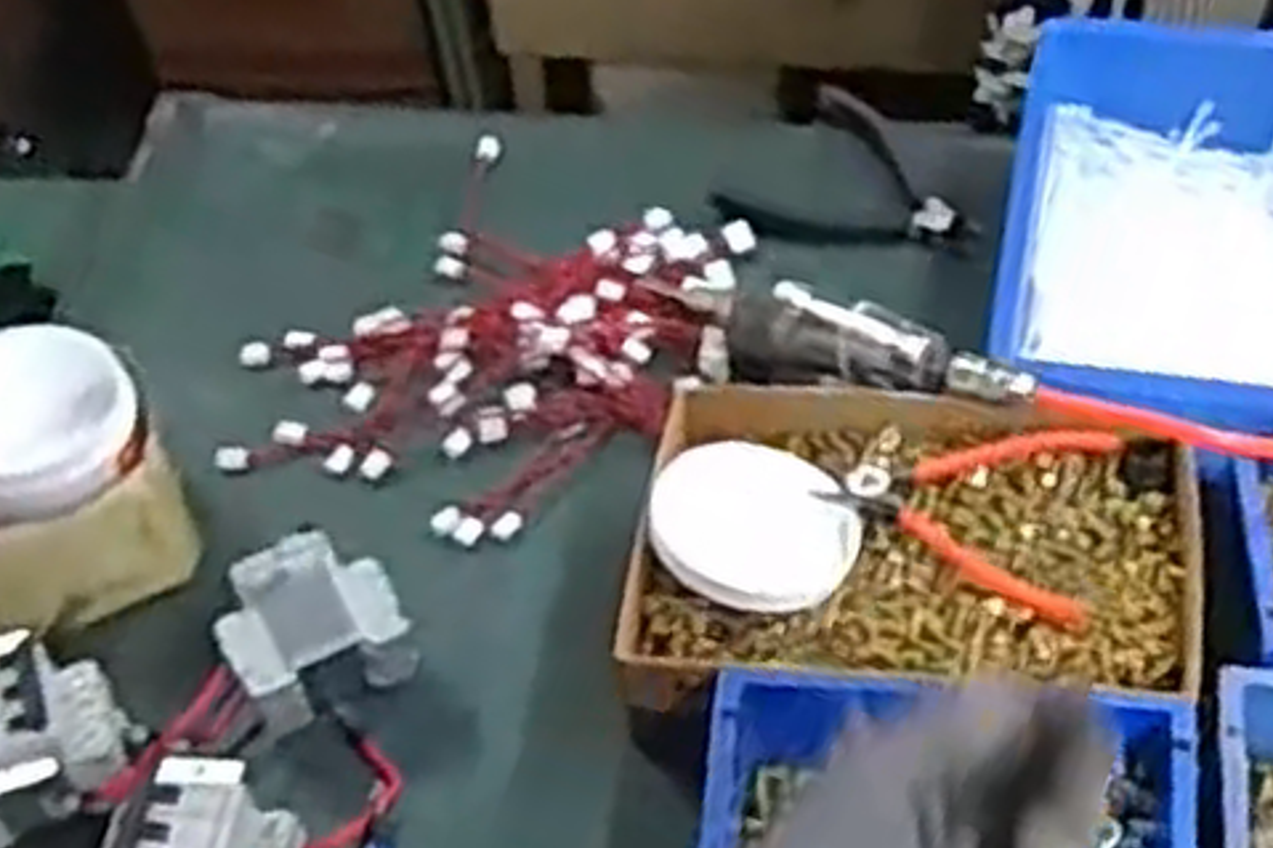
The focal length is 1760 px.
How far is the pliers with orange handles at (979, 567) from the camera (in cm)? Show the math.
Edges: (846, 492), (1124, 438)
Actual size ~ 13.8 cm
Apparent size = sqrt((1124 - 846)**2 + (492 - 438)**2) = 283 px
Distance = focal length * actual size / apparent size = 1760 * 13.8 / 283 = 85.8 cm
